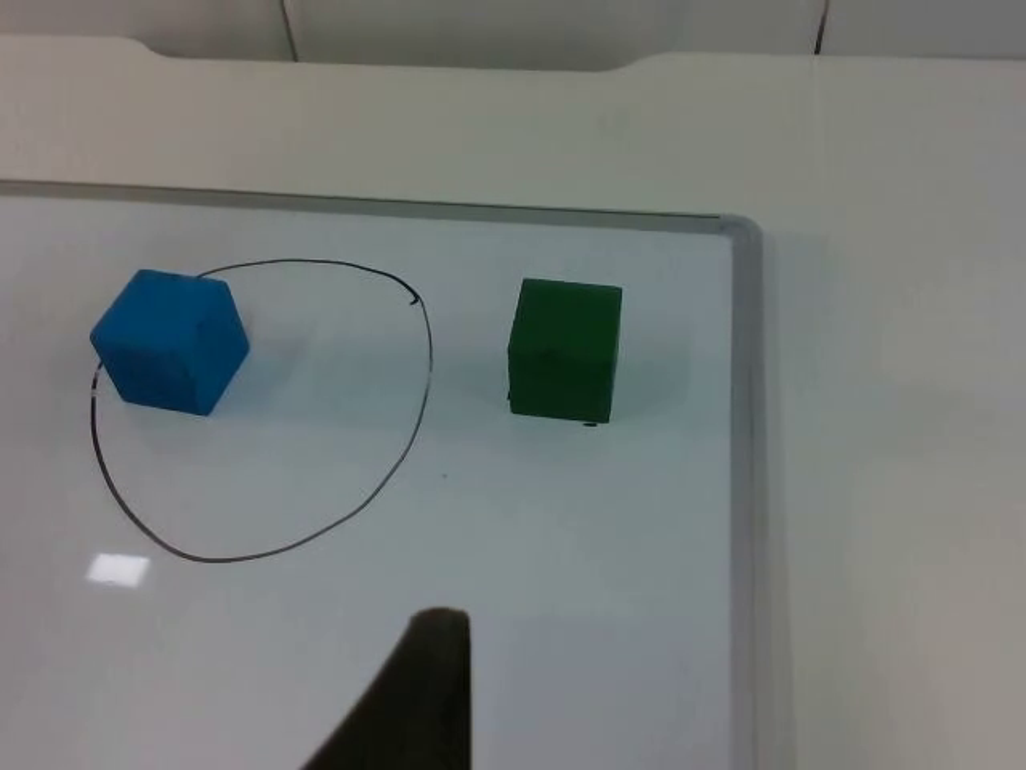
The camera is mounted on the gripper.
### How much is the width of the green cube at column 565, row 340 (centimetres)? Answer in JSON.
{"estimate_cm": 5}

